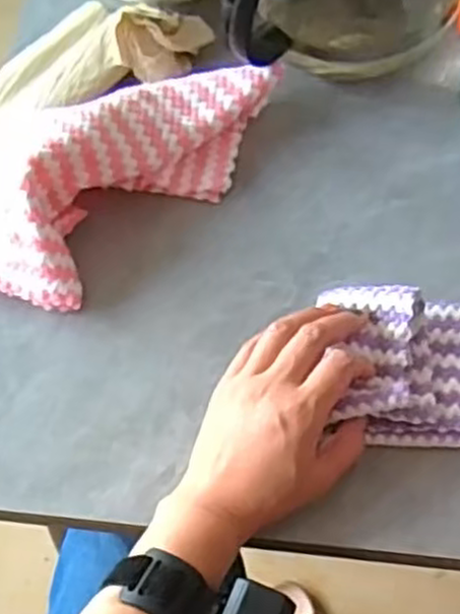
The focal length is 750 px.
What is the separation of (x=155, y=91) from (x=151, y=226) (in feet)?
0.315

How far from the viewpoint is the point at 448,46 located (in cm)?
61.7

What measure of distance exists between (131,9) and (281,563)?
0.709 m

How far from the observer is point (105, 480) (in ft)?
1.574

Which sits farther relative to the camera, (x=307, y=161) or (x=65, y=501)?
(x=307, y=161)

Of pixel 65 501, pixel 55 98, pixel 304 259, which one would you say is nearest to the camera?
pixel 65 501

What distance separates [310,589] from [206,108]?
2.305ft

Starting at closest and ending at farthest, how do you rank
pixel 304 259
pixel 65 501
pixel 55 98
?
pixel 65 501
pixel 304 259
pixel 55 98

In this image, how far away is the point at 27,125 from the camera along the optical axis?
53.9cm

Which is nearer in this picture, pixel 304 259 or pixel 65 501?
pixel 65 501

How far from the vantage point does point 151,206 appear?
0.582 metres

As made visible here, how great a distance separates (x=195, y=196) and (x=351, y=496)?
252 mm

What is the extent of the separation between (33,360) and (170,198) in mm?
160

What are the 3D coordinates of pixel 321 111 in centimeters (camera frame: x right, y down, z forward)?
(6.8, -14.5, 60.9)

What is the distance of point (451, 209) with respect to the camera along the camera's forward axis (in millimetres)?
562

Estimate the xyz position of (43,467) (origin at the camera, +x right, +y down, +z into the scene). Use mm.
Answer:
(-125, 107, 487)

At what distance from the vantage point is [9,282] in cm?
54.3

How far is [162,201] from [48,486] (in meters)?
0.231

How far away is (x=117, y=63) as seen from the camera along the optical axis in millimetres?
628

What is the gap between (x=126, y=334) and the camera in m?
0.531

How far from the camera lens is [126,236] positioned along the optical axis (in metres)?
0.570

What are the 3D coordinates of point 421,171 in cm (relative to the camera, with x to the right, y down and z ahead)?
(13.9, -9.5, 58.0)
